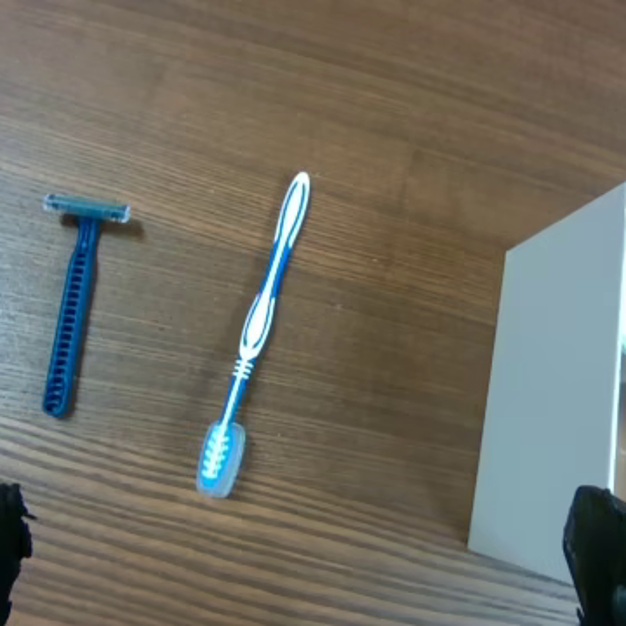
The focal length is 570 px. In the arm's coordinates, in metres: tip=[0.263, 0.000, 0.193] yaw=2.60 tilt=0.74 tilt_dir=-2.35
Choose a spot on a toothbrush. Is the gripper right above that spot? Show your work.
Toothbrush: pixel (225, 440)
Where the gripper would land: (214, 479)
Error right in the image ≈ 0.004 m
Error up in the image ≈ 0.019 m
Image right, in the arm's axes = (cos(yaw), sin(yaw)) = (cos(2.60), sin(2.60)) = (-0.857, 0.516)
Image up, in the arm's axes = (-sin(yaw), cos(yaw)) = (-0.516, -0.857)
Move = error right × image right + error up × image up = 0.004 × (-0.857, 0.516) + 0.019 × (-0.516, -0.857) = (-0.013, -0.014) m
Target = tip + move = (0.263, 0.000) + (-0.013, -0.014) = (0.250, -0.014) m
Length of the move = √((-0.013)² + (-0.014)²) = 0.019 m
Lined up (within 0.02 m)? 0.019 < 0.02, so yes
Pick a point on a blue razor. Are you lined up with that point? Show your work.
Blue razor: pixel (94, 211)
Where the gripper would land: (214, 479)
Error right in the image ≈ -0.067 m
Error up in the image ≈ 0.135 m
Image right, in the arm's axes = (cos(yaw), sin(yaw)) = (cos(2.60), sin(2.60)) = (-0.857, 0.516)
Image up, in the arm's axes = (-sin(yaw), cos(yaw)) = (-0.516, -0.857)
Move = error right × image right + error up × image up = -0.067 × (-0.857, 0.516) + 0.135 × (-0.516, -0.857) = (-0.012, -0.150) m
Target = tip + move = (0.263, 0.000) + (-0.012, -0.150) = (0.251, -0.150) m
Length of the move = √((-0.012)² + (-0.150)²) = 0.150 m
Lined up (within 0.02 m)? 0.150 ≥ 0.02, so no
